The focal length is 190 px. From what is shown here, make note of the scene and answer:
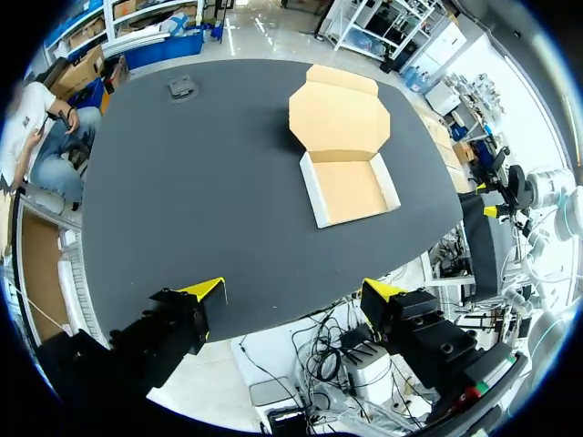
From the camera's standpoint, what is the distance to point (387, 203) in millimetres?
413

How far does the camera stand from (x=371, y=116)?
0.372 metres

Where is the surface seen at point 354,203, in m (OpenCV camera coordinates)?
(0.130, -0.022, 0.393)

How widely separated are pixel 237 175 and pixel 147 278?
247mm

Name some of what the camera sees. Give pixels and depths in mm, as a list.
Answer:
- box [351, 189]: 401 mm
- stand [183, 87]: 339 mm

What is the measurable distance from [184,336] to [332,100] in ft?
1.334

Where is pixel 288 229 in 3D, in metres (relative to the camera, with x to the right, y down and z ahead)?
(-0.009, 0.028, 0.337)

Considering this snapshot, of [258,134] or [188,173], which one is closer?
[188,173]

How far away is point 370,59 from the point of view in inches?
98.55

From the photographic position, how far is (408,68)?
242.9 centimetres

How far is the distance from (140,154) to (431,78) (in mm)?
4541

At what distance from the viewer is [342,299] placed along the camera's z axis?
0.995 metres

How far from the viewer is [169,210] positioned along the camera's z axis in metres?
0.283

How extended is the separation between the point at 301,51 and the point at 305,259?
9.036ft

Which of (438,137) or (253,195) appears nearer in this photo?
(253,195)

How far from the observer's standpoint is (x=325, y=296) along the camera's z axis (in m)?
0.322

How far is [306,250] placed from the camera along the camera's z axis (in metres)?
0.336

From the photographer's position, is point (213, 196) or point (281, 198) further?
point (281, 198)
